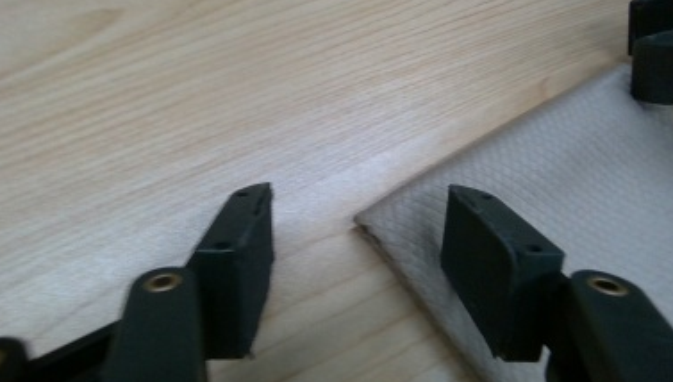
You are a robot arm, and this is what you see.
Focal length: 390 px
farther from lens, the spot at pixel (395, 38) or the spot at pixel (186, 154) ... The spot at pixel (395, 38)
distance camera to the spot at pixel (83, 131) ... 11.6 cm
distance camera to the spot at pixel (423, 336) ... 10.5 cm
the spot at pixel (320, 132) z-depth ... 12.9 cm
